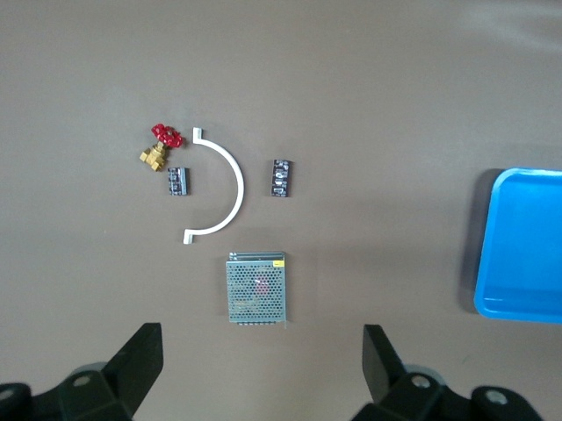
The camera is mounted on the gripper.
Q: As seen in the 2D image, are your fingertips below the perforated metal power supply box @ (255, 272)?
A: yes
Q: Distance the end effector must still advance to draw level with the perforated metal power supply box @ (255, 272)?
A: 40.7 cm
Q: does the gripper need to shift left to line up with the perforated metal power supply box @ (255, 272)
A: yes
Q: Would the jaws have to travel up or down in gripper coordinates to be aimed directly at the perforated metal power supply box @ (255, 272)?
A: down
